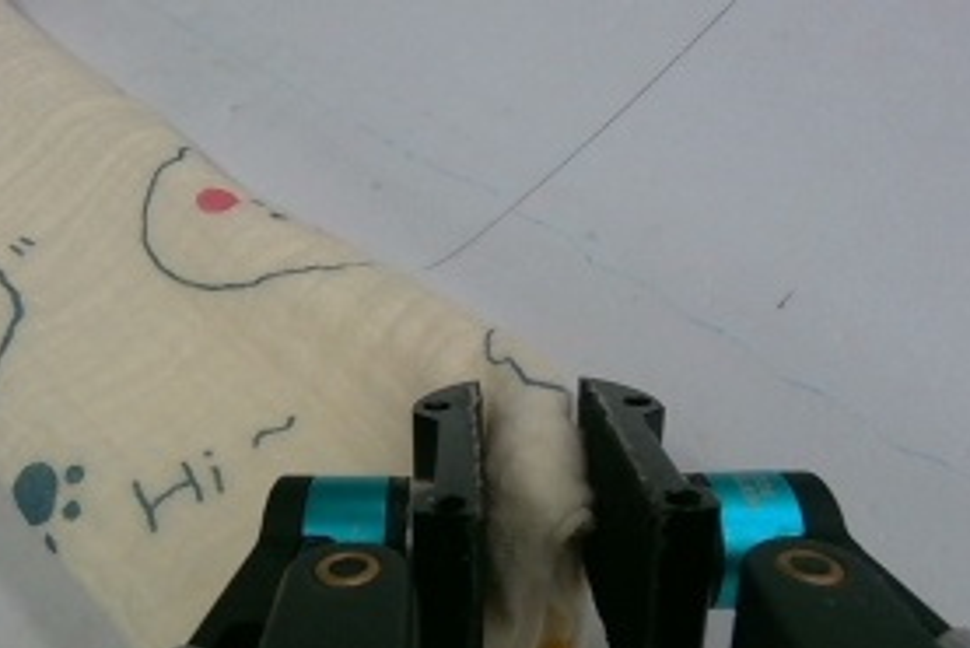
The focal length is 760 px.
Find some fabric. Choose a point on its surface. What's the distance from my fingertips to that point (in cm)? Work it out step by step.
Where the fingertips would meet: pixel (510, 478), depth ~ 11.2 cm
Fabric: pixel (159, 352), depth ~ 11.6 cm
Forward = object depth - fingertip depth = 11.6 - 11.2 = 0.4 cm
Right of the fingertips ~ -5.3 cm
Down from the fingertips ~ -1.9 cm
Straight-line distance = sqrt(forward**2 + right**2 + down**2) = sqrt(0.4**2 + (-5.3)**2 + (-1.9)**2) = 5.6 cm
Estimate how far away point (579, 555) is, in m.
0.090
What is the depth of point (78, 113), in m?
0.162
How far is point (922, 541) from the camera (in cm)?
11.3
